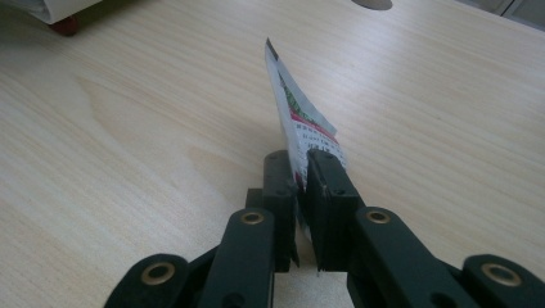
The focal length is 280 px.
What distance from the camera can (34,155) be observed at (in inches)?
5.13

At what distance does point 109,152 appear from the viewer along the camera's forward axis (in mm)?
137

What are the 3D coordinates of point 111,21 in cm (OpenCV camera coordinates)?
(-11.5, -9.5, 19.9)

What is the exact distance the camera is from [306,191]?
92 mm

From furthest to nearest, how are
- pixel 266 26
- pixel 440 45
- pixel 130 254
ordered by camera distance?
pixel 440 45
pixel 266 26
pixel 130 254

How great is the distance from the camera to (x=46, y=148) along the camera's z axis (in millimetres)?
134

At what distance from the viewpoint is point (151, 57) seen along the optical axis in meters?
0.183

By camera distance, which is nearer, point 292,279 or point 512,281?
point 512,281

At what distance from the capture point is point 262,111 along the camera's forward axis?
0.169 meters

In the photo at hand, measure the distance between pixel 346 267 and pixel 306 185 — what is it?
27 millimetres

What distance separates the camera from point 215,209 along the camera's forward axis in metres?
0.128

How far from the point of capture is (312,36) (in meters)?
0.227

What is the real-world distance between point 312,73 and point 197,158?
4.12 inches

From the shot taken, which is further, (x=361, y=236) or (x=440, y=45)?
(x=440, y=45)

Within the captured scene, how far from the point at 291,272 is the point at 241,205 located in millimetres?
37

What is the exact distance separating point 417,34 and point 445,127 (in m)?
0.120

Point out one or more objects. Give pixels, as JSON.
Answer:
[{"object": "thin printed packet", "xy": [298, 114]}]

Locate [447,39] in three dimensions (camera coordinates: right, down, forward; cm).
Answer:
(16.6, -10.8, 26.1)
